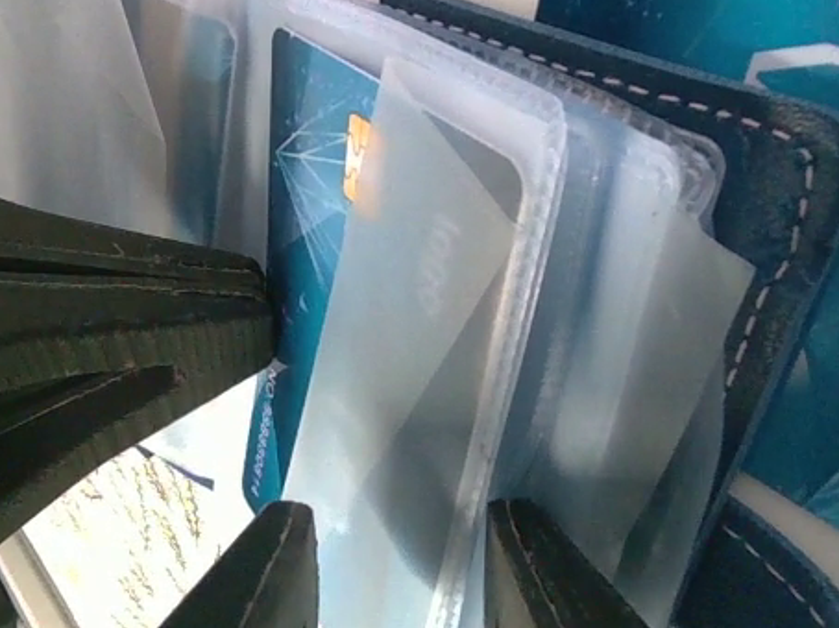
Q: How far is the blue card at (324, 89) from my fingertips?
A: 5.6 cm
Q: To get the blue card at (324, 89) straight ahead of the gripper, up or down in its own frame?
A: up
